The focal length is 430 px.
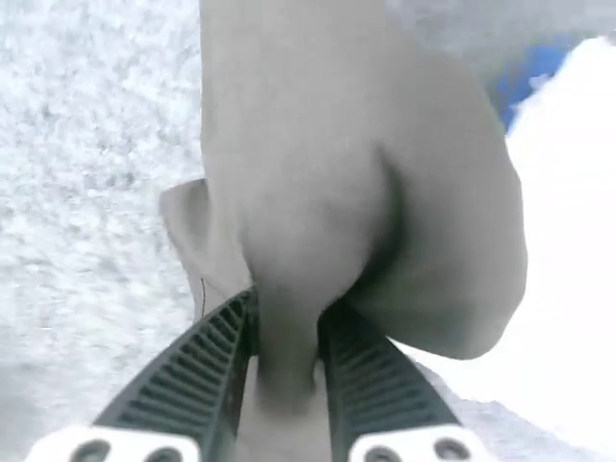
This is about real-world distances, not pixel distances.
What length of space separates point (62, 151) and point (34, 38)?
0.06m

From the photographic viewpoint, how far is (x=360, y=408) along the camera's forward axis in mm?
86

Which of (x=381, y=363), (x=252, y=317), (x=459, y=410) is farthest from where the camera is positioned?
(x=459, y=410)

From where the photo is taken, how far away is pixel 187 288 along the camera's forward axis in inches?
10.10

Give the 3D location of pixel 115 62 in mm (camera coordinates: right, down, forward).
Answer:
(-105, -89, 228)

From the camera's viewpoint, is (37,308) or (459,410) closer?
(37,308)

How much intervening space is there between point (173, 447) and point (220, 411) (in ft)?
0.05

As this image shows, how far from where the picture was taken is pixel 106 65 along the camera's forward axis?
8.97 inches

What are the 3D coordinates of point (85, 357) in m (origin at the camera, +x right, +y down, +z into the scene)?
(-0.140, 0.076, 0.262)

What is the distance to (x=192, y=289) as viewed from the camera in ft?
0.83

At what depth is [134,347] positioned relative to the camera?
263 mm

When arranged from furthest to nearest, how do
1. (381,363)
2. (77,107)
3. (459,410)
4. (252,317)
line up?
(459,410) → (77,107) → (252,317) → (381,363)

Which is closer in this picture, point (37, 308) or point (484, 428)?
point (37, 308)

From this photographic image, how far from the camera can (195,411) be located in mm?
84

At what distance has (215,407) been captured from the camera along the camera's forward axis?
8.5cm

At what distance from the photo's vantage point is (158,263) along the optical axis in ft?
0.83

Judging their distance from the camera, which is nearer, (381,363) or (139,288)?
(381,363)

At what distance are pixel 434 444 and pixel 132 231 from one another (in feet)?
0.71

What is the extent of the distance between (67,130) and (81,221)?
0.05 m

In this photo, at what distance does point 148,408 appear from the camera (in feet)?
0.27

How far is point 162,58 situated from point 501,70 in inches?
7.16

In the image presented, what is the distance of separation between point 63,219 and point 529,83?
0.26 m

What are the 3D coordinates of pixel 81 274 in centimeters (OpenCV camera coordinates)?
(-13.6, 2.5, 25.1)
